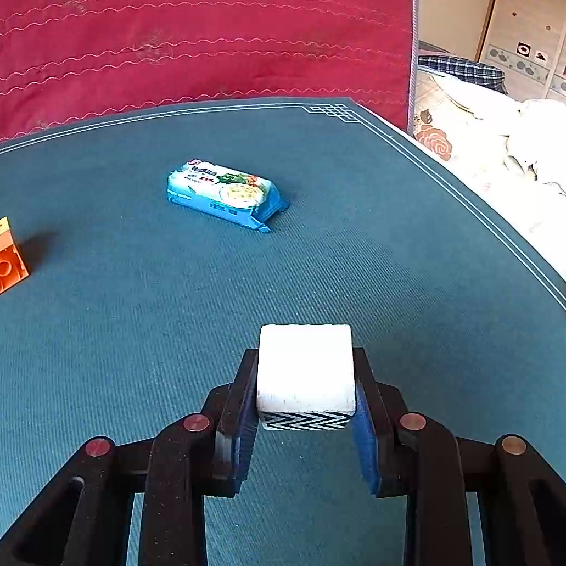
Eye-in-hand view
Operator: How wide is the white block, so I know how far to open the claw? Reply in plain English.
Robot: About 1.2 inches.
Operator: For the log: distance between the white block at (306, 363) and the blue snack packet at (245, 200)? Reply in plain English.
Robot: Close to 6.5 inches.
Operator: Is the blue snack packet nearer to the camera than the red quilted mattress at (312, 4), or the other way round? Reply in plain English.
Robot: The blue snack packet is nearer.
